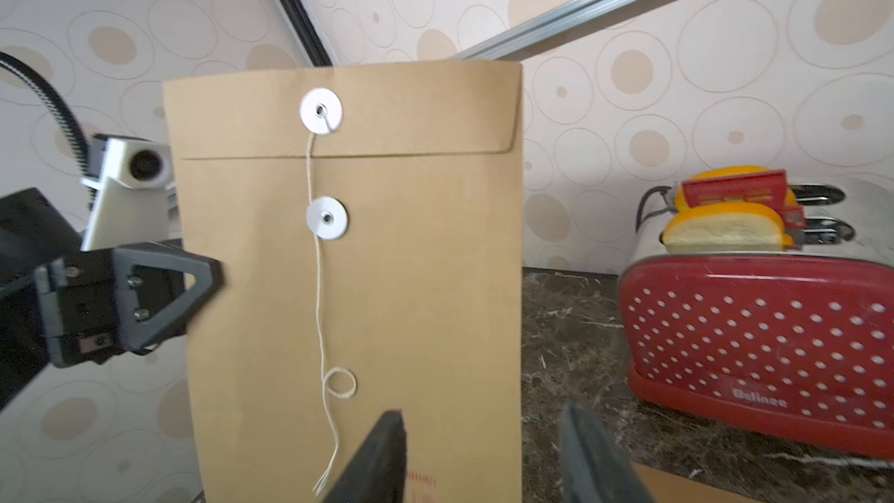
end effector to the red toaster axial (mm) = 183
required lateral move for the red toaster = right
